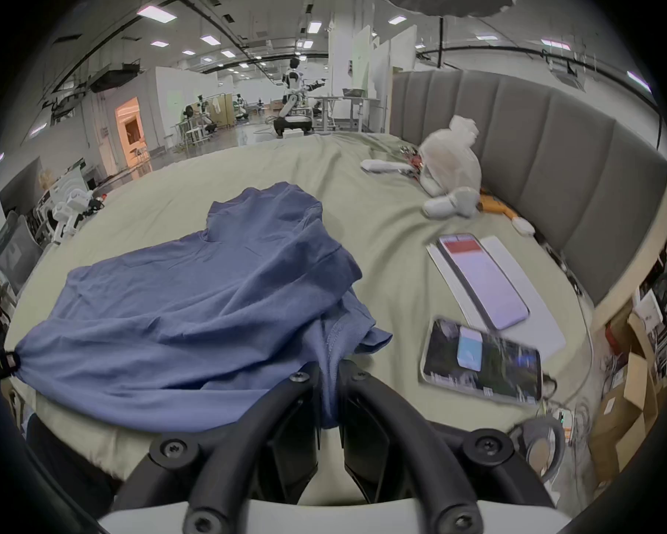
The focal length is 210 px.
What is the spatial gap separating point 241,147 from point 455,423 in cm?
108.1

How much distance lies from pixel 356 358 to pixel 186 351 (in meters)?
0.149

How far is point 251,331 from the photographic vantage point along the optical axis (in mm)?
147

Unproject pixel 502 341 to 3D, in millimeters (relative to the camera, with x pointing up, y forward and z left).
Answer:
(-77, 165, -179)

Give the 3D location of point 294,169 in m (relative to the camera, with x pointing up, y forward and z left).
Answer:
(0.254, 0.504, 0.101)

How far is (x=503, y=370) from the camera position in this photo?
14.2 centimetres

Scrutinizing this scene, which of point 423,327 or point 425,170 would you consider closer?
point 423,327

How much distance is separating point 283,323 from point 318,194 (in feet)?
0.982

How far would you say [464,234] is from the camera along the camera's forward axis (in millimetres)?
299

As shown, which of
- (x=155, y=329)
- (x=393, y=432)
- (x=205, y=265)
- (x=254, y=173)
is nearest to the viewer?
(x=393, y=432)

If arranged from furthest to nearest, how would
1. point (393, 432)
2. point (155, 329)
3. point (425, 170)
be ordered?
point (425, 170) > point (155, 329) > point (393, 432)

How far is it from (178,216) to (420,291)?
467 mm

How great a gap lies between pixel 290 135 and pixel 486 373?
3552mm

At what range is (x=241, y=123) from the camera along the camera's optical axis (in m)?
5.347

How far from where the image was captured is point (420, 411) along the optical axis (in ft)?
0.440

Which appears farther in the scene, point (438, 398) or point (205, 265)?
point (205, 265)

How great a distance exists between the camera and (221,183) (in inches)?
18.39

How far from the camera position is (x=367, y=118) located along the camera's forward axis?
3.458 m

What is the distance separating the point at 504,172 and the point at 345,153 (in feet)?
1.541

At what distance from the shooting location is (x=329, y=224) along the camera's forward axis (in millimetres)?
315

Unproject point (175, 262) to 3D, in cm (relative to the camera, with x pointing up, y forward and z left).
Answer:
(0.8, 24.1, 22.1)

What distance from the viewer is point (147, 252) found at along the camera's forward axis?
0.252 m

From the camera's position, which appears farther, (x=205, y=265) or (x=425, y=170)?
(x=425, y=170)
